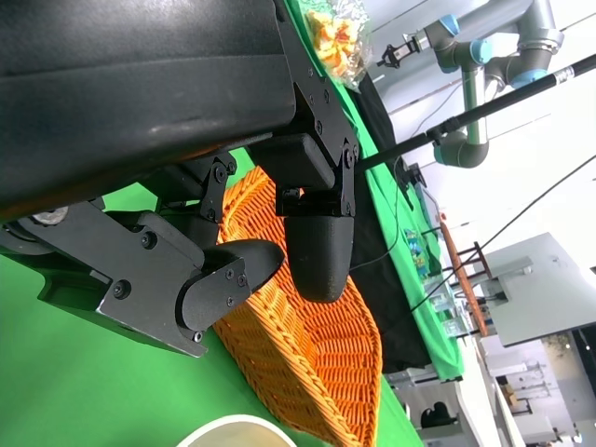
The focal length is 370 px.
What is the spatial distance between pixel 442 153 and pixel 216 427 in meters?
1.447

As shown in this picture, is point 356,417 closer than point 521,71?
Yes

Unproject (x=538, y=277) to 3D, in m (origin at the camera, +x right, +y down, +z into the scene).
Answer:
(0.881, 0.202, 1.360)

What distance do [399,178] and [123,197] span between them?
1016mm

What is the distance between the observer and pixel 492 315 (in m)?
1.348

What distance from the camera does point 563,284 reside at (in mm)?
1294

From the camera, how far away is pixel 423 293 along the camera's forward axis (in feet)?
3.122

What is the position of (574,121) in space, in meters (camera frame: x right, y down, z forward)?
(1.282, -0.488, 1.715)

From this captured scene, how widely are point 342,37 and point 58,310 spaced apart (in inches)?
29.72

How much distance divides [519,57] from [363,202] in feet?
3.449

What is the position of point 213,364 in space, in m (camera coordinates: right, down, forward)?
(-0.083, 0.129, 0.335)

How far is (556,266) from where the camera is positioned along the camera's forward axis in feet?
4.495

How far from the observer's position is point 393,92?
160.7 centimetres

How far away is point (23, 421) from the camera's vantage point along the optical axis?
0.652 ft

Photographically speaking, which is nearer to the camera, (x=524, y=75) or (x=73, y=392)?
(x=73, y=392)

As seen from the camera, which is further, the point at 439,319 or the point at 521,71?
the point at 521,71

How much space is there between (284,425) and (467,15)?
154.0 cm

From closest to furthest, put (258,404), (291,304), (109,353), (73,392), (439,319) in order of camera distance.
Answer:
1. (73,392)
2. (109,353)
3. (258,404)
4. (291,304)
5. (439,319)

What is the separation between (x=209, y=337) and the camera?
1.123ft

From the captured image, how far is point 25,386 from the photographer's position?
20.5cm

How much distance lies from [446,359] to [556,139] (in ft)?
4.530

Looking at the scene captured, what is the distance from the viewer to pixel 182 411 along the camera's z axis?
0.288m

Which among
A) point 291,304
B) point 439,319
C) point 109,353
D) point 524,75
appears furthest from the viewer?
point 524,75
